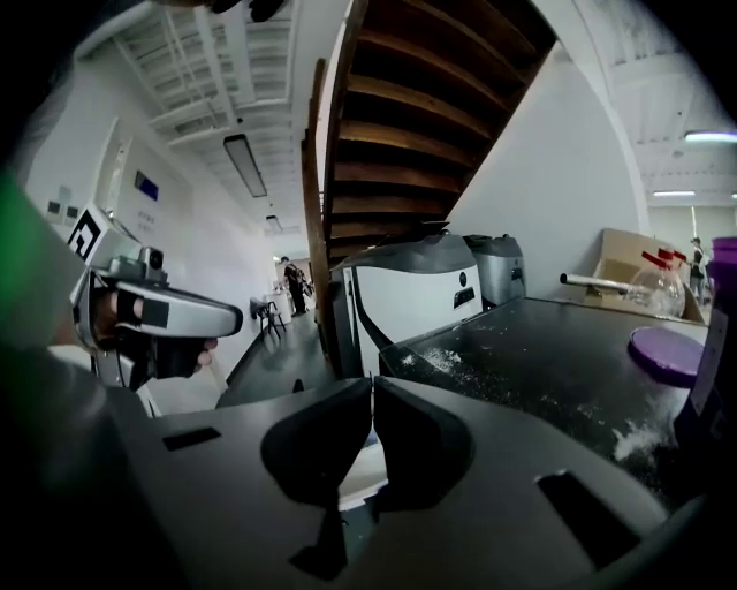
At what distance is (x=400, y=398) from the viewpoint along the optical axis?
8.1cm

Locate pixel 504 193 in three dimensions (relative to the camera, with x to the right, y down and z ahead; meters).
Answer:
(1.042, -0.787, 1.071)

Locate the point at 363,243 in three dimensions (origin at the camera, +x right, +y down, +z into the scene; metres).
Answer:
(-0.101, -0.506, 1.766)

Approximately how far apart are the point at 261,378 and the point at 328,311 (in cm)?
104.2

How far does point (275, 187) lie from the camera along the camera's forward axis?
2404 millimetres

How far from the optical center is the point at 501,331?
0.292 m

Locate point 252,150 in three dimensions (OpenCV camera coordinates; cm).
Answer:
(-140.2, -165.7, 144.8)

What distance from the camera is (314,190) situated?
1390 millimetres

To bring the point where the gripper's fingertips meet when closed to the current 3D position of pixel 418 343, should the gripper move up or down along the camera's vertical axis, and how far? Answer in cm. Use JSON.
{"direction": "down", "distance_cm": 4.3}

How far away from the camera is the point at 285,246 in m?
4.469

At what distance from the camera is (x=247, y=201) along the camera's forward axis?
253.1 cm

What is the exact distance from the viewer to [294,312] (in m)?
4.259

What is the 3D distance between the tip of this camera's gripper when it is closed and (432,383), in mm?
138

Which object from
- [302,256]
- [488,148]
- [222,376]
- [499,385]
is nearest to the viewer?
[499,385]

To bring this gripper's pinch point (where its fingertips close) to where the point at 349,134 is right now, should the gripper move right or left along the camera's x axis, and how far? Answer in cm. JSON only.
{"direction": "left", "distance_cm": 13.0}

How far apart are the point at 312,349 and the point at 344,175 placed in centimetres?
198.4

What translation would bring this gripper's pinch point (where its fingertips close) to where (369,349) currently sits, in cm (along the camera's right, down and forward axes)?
(-0.8, 16.7, 54.2)

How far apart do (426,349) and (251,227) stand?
415.8 centimetres

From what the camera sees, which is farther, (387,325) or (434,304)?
(387,325)

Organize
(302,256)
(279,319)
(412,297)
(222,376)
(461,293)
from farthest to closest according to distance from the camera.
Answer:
1. (302,256)
2. (279,319)
3. (222,376)
4. (461,293)
5. (412,297)

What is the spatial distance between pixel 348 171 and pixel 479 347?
125.2cm

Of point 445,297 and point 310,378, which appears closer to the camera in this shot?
point 445,297

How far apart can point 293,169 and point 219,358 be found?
259.4 centimetres

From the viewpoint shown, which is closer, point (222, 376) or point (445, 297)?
point (445, 297)

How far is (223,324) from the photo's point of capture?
0.109 meters

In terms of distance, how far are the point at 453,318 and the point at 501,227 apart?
1.205 m

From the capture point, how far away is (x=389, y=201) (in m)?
1.393
